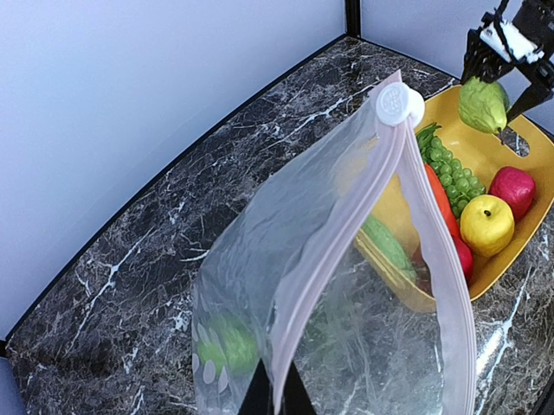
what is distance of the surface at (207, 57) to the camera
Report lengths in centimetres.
48.8 centimetres
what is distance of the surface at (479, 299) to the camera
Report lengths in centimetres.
31.3 centimetres
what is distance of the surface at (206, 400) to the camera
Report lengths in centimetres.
30.6 centimetres
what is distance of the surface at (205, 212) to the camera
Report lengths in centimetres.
47.0 centimetres
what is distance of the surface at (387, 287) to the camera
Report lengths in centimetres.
31.0 centimetres
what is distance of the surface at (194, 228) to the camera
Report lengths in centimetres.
45.8 centimetres
